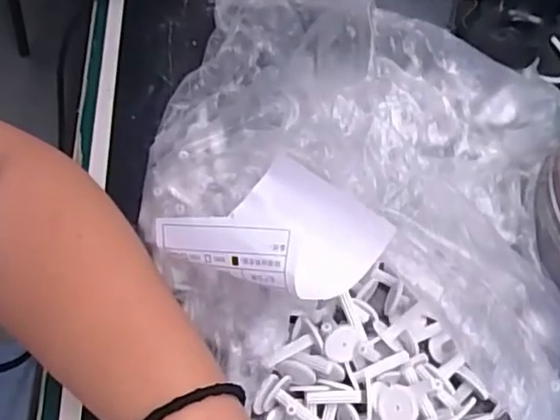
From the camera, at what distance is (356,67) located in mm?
335

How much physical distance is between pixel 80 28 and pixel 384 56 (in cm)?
111.9

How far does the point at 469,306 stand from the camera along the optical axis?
27.9cm

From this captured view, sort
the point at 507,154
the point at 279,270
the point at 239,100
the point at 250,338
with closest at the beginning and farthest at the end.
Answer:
the point at 279,270
the point at 250,338
the point at 507,154
the point at 239,100

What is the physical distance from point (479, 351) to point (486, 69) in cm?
17.3

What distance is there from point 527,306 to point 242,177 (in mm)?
156

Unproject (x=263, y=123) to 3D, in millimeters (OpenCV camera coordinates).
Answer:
(-10, -50, 356)

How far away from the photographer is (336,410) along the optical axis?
0.980ft

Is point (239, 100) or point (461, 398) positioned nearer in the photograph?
point (461, 398)

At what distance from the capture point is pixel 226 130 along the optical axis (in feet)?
1.173

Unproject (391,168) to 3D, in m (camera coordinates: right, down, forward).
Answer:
(0.054, -0.020, 0.296)

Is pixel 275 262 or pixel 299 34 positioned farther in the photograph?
pixel 299 34

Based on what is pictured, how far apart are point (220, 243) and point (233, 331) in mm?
55

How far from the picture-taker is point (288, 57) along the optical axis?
0.390 meters

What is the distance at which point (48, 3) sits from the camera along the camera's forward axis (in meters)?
1.311

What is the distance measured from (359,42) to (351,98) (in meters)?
0.034

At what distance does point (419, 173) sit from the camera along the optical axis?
0.298 meters

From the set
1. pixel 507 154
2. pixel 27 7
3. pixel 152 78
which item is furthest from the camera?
pixel 27 7

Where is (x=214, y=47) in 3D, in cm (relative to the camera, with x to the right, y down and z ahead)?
(-4.2, -10.4, 39.9)

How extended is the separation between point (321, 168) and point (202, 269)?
0.259 ft

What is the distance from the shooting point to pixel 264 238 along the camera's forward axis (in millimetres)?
256

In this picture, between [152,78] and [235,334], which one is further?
[152,78]

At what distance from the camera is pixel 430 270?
0.919 feet
